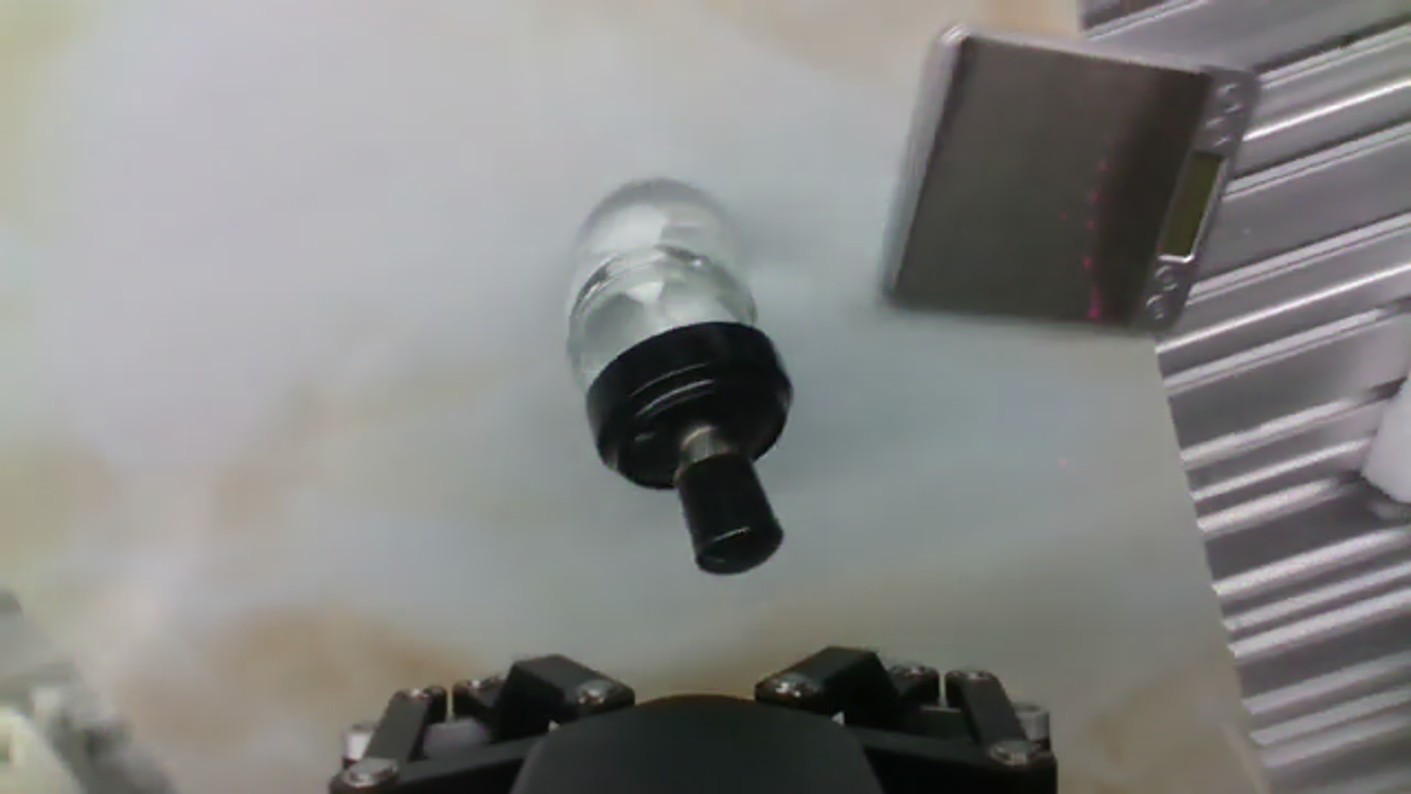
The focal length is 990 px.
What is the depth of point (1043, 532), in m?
0.469
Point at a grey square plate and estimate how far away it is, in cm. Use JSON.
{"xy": [1054, 179], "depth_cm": 38.6}
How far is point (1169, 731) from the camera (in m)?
0.519
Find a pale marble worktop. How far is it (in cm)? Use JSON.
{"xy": [289, 331], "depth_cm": 40.9}
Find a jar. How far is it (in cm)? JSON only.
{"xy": [642, 270], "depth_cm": 31.5}
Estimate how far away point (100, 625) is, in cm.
46.0
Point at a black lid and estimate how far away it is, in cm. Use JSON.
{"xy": [686, 409], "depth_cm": 29.4}
